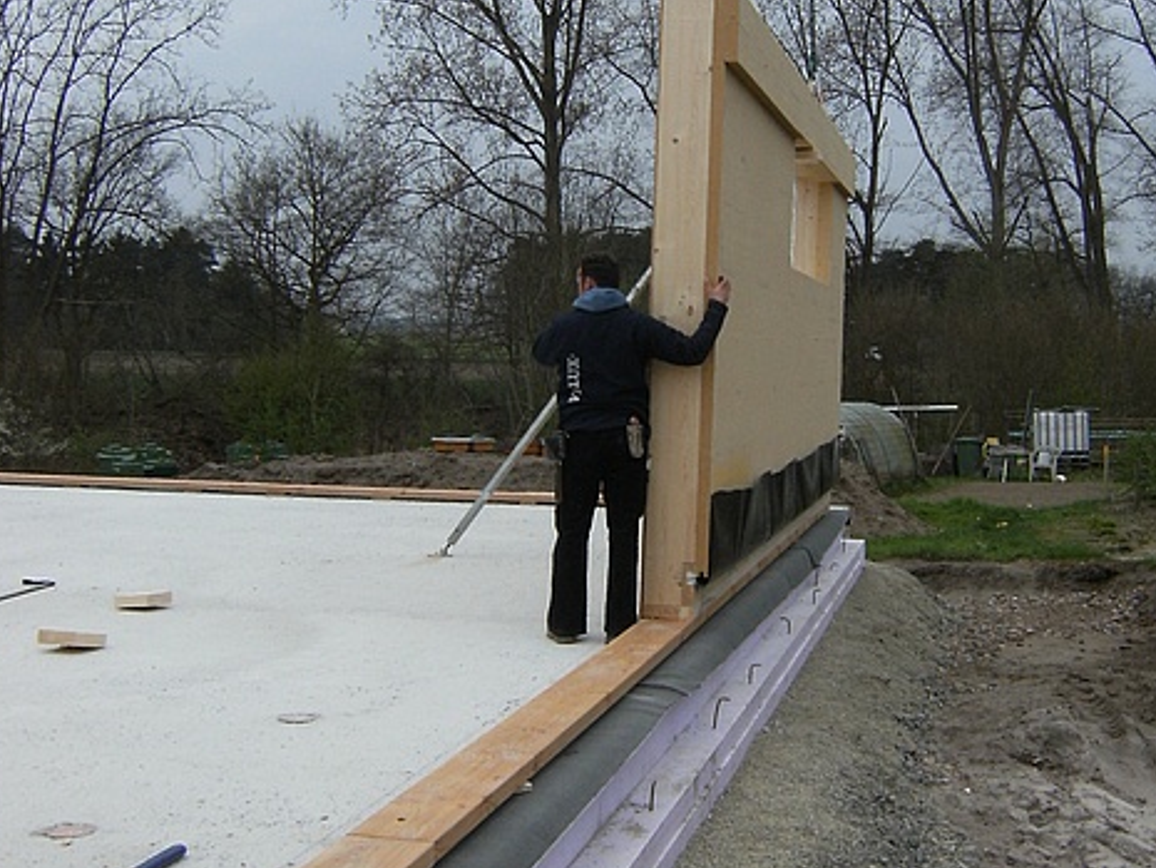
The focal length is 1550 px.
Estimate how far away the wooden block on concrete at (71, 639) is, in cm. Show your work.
Opposite edges: (36, 640), (106, 642)
Real size ≈ 21.7 cm
Size in pixels = √((106 − 36)² + (642 − 640)²) = 70 px
Depth = focal length × real size / size in pixels = 1550 × 21.7 / 70 = 480.5 cm
